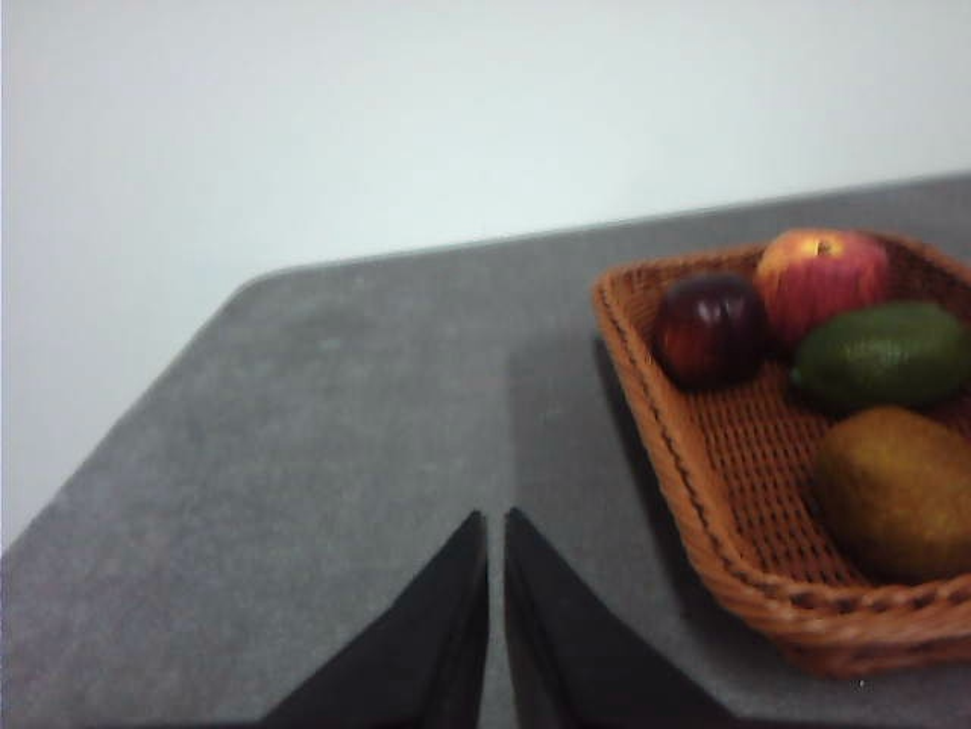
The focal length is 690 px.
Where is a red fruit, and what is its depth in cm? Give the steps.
Pixel: (709, 334)
Opposite edges: (653, 330), (766, 330)
Span in pixels = 766 - 653 = 113 px
Real span ≈ 6.0 cm
Depth = focal length * real span / span in pixels = 690 * 6.0 / 113 = 36.6 cm
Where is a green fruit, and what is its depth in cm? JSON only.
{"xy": [898, 353], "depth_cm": 31.9}
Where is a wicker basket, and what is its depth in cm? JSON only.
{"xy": [730, 448], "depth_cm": 34.5}
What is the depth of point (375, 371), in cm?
49.8
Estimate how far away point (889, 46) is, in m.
0.66
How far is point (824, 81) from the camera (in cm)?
67.3
